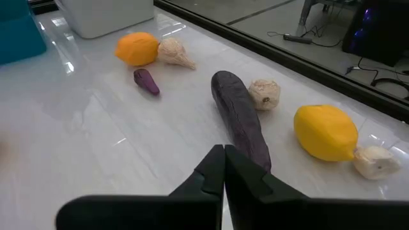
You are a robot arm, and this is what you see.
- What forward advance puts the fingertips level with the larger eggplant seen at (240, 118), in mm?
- The forward distance from the fingertips along the tool axis to the larger eggplant seen at (240, 118) is 112 mm.
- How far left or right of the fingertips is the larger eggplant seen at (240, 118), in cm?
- I need to move sideways to line up with the larger eggplant seen at (240, 118), and the move is 2.7 cm right.
